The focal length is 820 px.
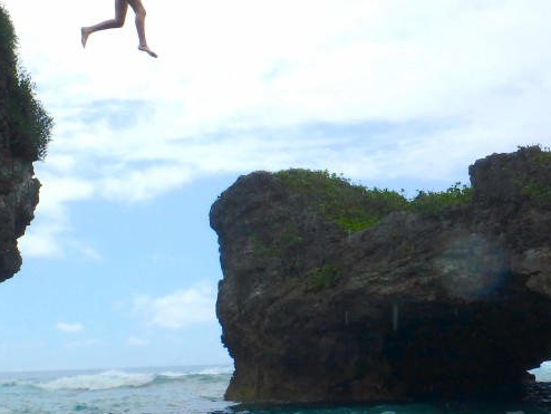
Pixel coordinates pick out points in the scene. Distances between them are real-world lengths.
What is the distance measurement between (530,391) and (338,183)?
8478mm

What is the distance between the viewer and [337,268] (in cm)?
2193

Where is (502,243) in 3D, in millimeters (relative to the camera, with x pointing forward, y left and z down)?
(18583, -5197, 843)

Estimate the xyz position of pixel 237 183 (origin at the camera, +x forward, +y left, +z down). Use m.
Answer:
(25.45, 1.19, -0.73)

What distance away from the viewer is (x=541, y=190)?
728 inches

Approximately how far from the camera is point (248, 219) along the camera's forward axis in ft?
80.9

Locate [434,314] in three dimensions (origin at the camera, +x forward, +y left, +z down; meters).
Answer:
(20.44, -4.00, 2.69)

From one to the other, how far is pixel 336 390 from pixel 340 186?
6.17m

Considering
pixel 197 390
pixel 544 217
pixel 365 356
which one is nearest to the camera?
pixel 544 217

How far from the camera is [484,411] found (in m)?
18.1

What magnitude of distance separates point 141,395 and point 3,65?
2424 centimetres

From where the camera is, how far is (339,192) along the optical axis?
80.7 ft

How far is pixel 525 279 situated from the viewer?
59.9 ft

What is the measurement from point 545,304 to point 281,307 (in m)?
6.96

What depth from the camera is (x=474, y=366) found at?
23.8 meters

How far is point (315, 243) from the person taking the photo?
23017 millimetres

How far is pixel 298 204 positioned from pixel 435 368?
619 cm

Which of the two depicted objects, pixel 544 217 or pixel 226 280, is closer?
pixel 544 217

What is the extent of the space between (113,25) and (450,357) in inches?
625

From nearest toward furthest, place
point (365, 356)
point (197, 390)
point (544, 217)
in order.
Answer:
point (544, 217) → point (365, 356) → point (197, 390)

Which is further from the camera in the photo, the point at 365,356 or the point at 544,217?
the point at 365,356

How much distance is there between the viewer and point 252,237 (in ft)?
80.0
